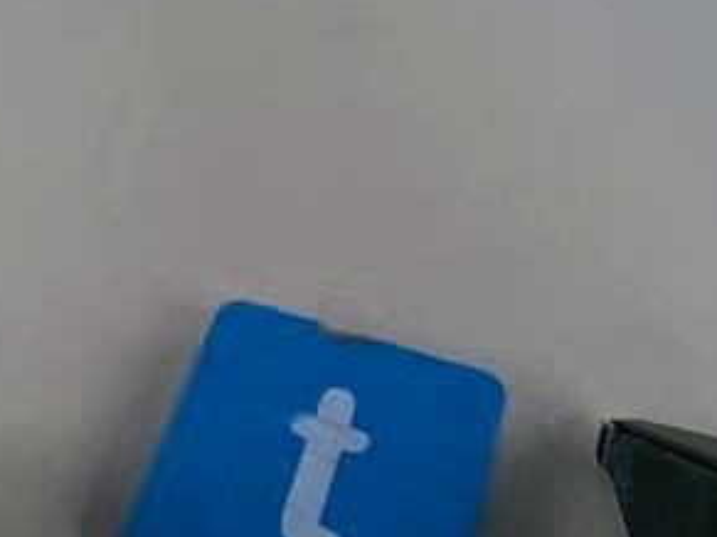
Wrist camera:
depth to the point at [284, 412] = 0.104 meters
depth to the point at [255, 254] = 0.131 meters
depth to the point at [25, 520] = 0.108 meters
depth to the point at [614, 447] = 0.104 meters
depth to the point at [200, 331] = 0.125 meters
